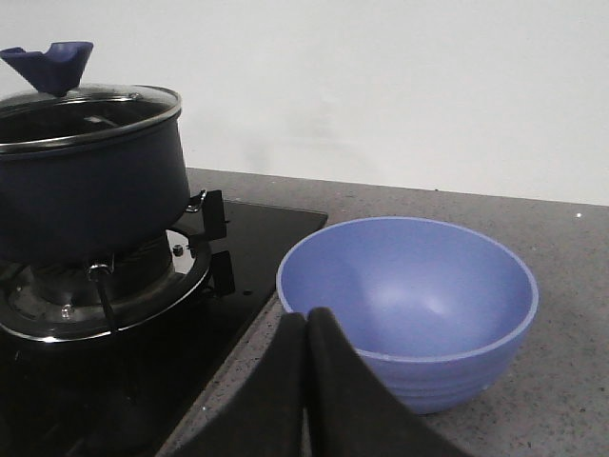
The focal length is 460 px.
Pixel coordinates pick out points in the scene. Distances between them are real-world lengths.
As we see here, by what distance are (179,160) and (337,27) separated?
0.271 meters

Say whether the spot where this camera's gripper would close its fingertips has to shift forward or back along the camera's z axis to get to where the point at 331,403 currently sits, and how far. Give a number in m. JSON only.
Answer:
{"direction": "back", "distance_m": 0.043}

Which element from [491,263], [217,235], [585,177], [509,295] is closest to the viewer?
[509,295]

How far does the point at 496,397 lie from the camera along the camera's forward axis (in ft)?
0.935

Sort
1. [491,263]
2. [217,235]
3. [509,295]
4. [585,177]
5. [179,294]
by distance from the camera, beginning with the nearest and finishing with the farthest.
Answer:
[509,295] < [491,263] < [179,294] < [217,235] < [585,177]

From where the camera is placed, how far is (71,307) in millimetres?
360

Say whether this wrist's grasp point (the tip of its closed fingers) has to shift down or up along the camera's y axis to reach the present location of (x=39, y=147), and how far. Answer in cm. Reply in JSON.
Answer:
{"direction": "up", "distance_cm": 7.4}

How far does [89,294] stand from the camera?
0.357m

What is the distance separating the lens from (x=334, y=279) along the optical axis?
0.347 metres

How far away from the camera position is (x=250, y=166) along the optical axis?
0.644 m

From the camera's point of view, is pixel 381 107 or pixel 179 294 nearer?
pixel 179 294

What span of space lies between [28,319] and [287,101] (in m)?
0.371

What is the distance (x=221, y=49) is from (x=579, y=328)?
0.488m

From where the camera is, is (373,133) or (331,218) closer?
(331,218)

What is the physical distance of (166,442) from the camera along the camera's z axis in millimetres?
267

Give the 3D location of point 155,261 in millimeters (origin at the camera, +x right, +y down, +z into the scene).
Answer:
(-127, 36, 390)

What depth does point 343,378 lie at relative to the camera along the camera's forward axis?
0.081 m

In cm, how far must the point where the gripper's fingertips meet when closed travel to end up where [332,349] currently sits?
2.7

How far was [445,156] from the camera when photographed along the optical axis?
1.801 feet

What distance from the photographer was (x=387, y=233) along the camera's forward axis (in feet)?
1.139

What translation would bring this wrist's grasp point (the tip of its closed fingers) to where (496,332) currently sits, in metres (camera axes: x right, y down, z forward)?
(0.112, 0.036, 0.164)

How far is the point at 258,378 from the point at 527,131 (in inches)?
19.93

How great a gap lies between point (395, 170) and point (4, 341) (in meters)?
0.431

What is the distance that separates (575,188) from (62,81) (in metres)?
0.508

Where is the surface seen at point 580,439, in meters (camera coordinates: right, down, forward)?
(0.149, 0.121, 0.256)

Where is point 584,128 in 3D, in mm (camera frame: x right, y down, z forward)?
(287, -94, 488)

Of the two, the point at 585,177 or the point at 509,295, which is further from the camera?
the point at 585,177
